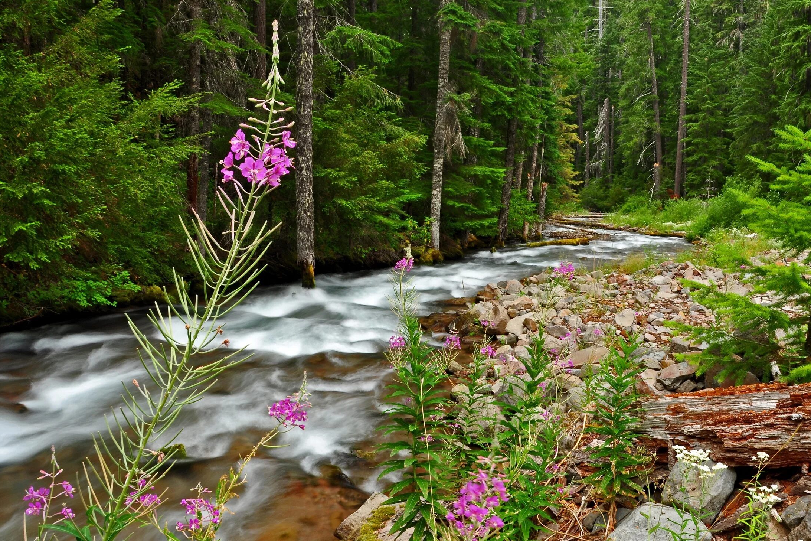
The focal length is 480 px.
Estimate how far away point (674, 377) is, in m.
4.723
